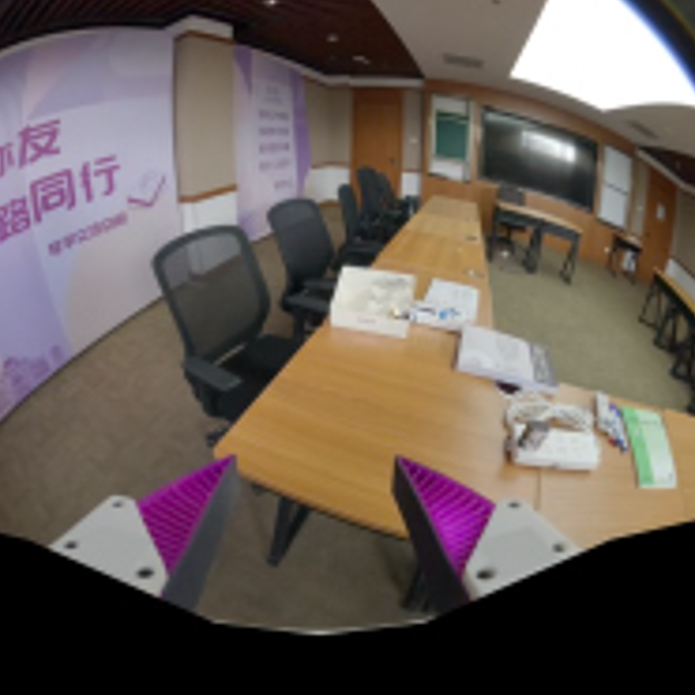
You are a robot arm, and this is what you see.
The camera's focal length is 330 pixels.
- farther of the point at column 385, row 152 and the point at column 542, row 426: The point at column 385, row 152.
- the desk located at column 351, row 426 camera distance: 622 millimetres.
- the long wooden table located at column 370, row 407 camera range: 666 millimetres.
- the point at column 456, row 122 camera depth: 4306 millimetres.
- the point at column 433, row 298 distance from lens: 1085 millimetres.
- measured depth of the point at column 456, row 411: 666 millimetres.
